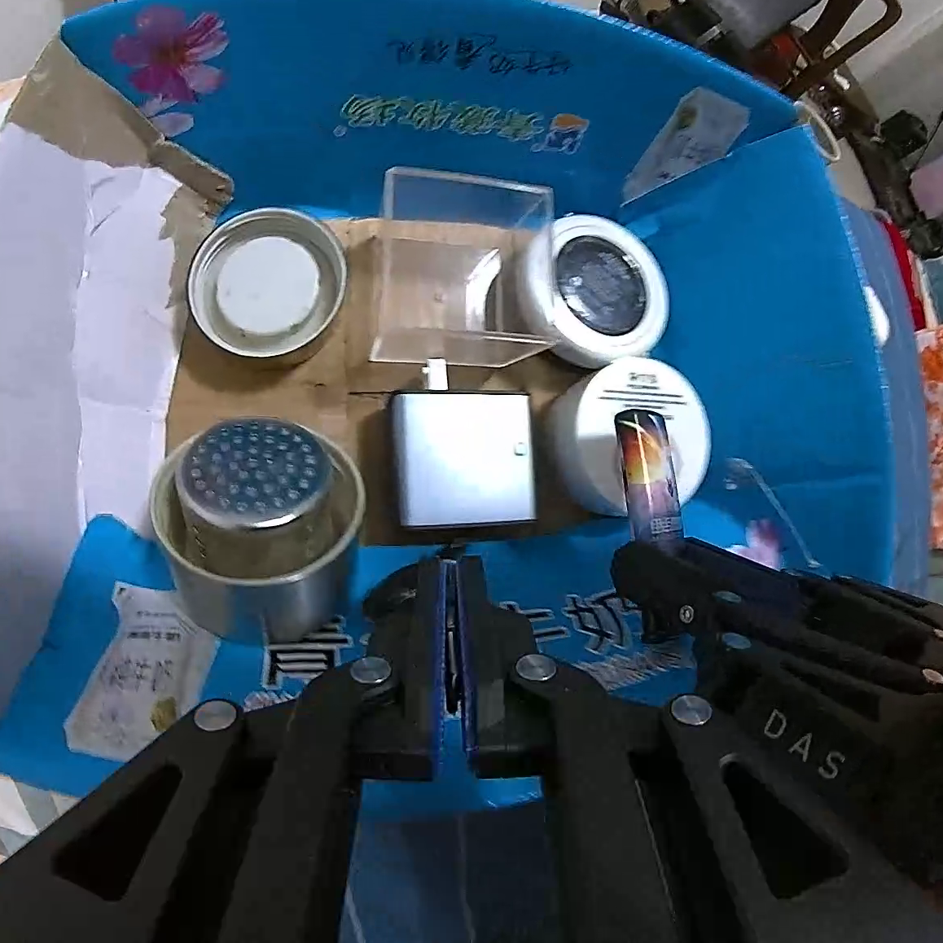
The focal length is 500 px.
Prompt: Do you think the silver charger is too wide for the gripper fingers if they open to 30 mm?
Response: Yes.

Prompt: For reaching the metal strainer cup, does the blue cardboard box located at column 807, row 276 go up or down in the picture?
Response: Down.

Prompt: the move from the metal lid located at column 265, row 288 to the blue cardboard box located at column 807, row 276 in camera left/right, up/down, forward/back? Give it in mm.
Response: Right: 233 mm, up: 14 mm and back: 9 mm.

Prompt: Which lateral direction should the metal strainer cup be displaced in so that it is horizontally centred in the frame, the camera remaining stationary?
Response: Right.

